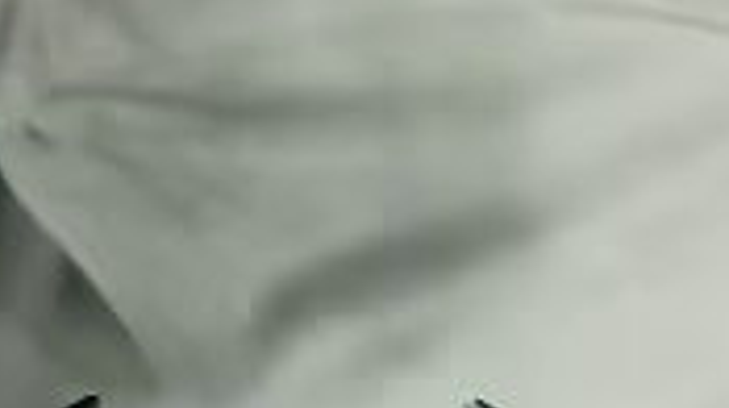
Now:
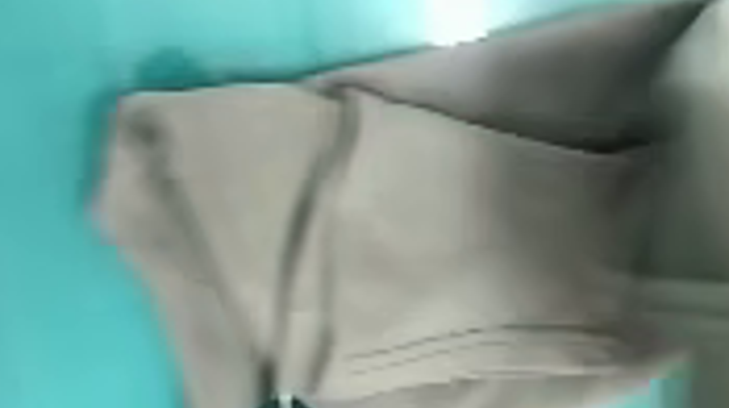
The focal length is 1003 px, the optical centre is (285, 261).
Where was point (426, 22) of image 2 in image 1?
out of view
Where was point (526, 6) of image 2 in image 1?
out of view
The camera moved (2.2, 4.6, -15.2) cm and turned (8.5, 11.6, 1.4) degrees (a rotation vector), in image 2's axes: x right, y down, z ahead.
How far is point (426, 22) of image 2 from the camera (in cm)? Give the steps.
Match in image 1: out of view, so can't triangulate
Depth by eye ≈ 40.2 cm
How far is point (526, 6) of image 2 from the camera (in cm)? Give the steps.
Match in image 1: out of view, so can't triangulate
Depth by eye ≈ 42.6 cm
